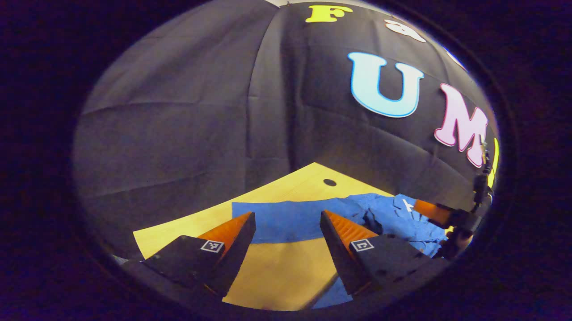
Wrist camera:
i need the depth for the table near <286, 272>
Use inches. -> The camera is 6.9 inches from the table near <286, 272>.
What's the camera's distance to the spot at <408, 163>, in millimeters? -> 418 millimeters or so.
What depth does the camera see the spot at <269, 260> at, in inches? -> Its depth is about 7.8 inches.
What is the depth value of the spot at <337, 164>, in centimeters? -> 61.9 centimeters from the camera.
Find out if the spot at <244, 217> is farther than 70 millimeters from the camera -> yep
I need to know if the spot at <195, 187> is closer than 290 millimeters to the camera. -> nope
